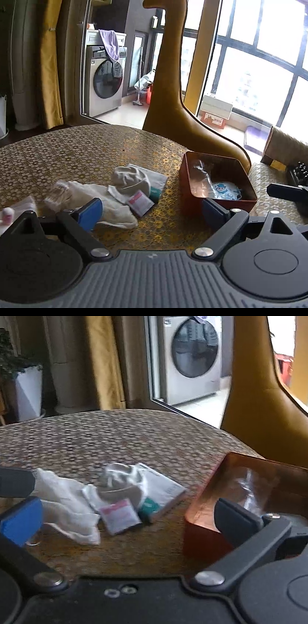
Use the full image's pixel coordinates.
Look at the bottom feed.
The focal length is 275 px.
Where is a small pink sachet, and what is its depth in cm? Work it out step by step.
Pixel: (119, 514)
Edge pixels: (104, 524), (134, 509)
Size in the image = sqrt((134 - 104)**2 + (524 - 509)**2) = 34 px
True size ~ 5.1 cm
Depth = focal length * true size / size in the image = 275 * 5.1 / 34 = 41.2 cm
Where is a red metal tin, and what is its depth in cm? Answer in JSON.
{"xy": [204, 534], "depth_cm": 30.9}
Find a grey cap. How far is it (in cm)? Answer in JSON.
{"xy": [120, 479], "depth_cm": 44.2}
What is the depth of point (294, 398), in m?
0.756
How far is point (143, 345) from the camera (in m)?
1.728
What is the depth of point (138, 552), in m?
0.359
